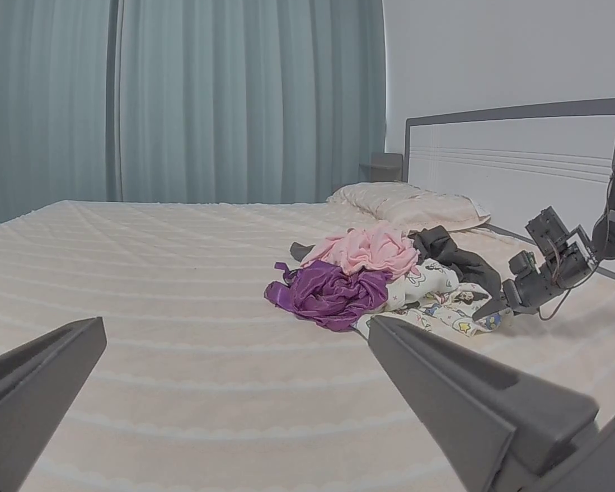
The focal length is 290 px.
how much farther point (x=250, y=195) is than point (x=286, y=211): 0.40 m
point (x=132, y=163) observed depth: 1.49 m
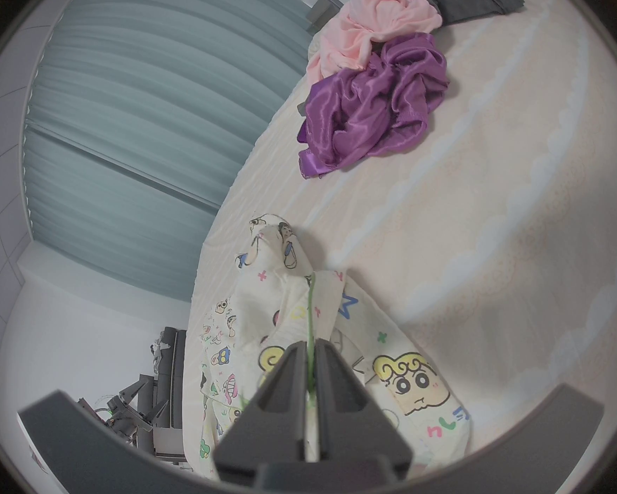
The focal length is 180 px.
how much farther point (x=207, y=208) is than point (x=390, y=213): 1.33 m
point (x=354, y=159) observed depth: 0.18 m
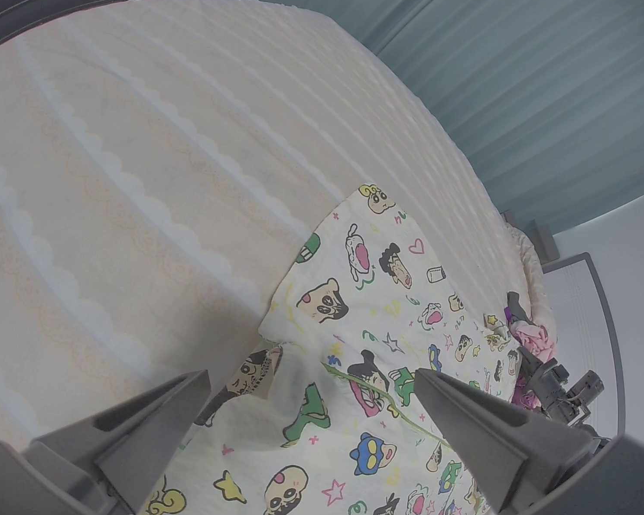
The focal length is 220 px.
point (x=426, y=116) observed depth: 0.78 m
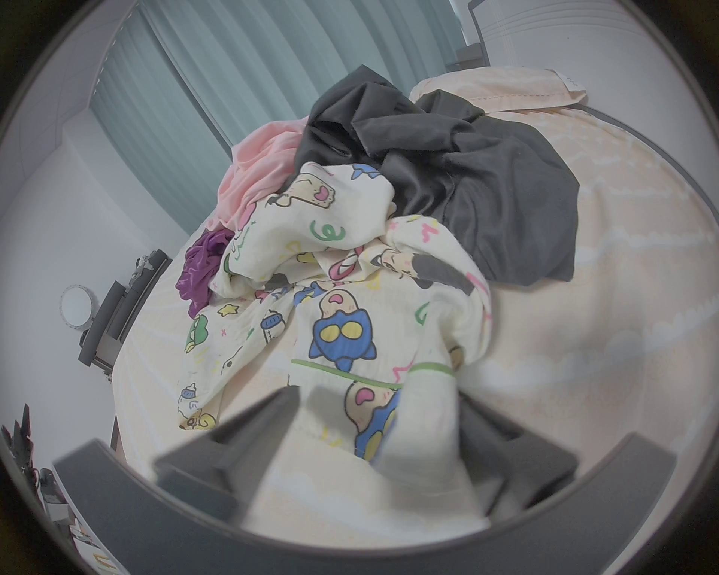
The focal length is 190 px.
point (x=287, y=320) observed depth: 0.16 m
